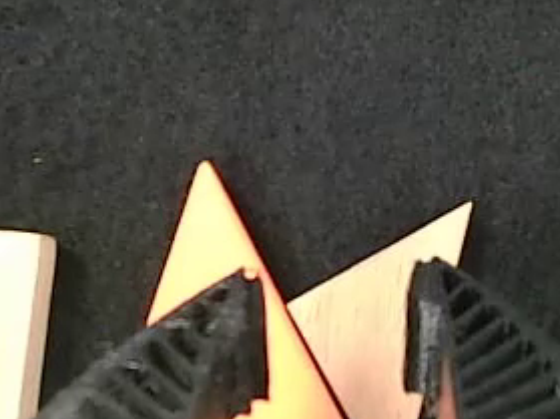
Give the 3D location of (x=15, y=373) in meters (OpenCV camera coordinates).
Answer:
(-0.042, 0.026, 0.148)

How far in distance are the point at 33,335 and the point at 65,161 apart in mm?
29

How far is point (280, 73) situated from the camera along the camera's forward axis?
156 mm

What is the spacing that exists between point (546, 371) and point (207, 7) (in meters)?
0.09

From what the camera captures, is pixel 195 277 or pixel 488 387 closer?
pixel 488 387

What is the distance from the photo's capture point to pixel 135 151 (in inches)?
6.13

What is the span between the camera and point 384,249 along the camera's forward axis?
151 mm

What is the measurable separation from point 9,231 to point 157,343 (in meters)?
0.05

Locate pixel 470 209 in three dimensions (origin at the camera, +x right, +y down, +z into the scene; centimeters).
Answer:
(3.2, 0.0, 15.1)

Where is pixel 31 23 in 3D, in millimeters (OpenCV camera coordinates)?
(-43, -32, 159)

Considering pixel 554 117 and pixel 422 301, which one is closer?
pixel 422 301

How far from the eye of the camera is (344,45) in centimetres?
15.6

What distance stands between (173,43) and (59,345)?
2.13 inches

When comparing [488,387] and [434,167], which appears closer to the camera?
[488,387]

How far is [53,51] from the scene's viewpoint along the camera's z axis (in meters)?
0.16

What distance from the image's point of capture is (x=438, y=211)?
151 mm

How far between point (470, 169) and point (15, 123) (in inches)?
3.05

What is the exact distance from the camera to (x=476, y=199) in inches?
5.96

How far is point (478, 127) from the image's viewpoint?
15.3 cm

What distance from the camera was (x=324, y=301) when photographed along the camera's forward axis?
0.491ft

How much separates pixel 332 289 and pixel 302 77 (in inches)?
1.44
